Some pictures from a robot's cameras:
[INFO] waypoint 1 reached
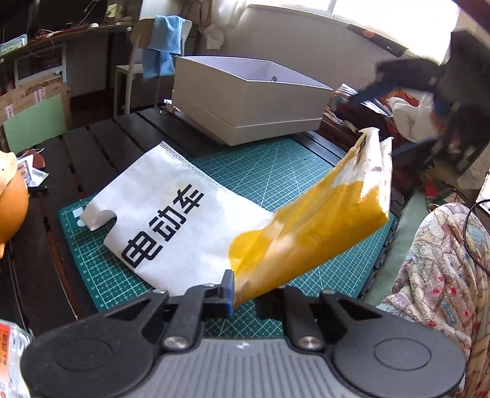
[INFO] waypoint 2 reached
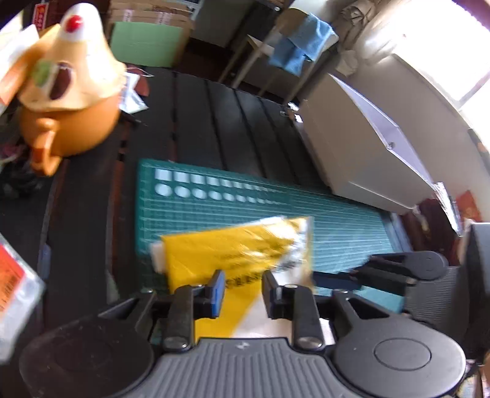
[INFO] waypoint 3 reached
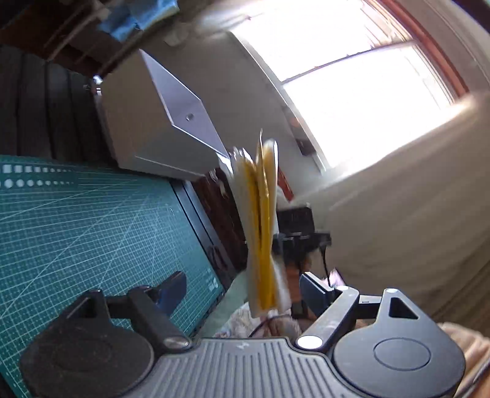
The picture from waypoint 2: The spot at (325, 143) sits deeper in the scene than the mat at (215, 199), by 0.124 meters.
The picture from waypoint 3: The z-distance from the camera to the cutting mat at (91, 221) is 0.241 meters.
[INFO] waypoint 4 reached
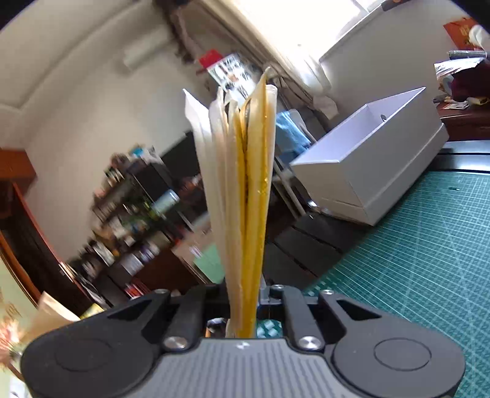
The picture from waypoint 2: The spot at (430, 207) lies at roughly 0.586 meters from the camera.
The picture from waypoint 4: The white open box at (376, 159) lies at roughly 0.284 meters from the camera.
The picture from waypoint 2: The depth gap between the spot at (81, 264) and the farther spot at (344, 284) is 0.064 meters.
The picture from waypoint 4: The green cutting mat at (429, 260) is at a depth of 0.190 meters.
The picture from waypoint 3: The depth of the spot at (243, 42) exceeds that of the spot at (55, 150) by 0.903 meters.
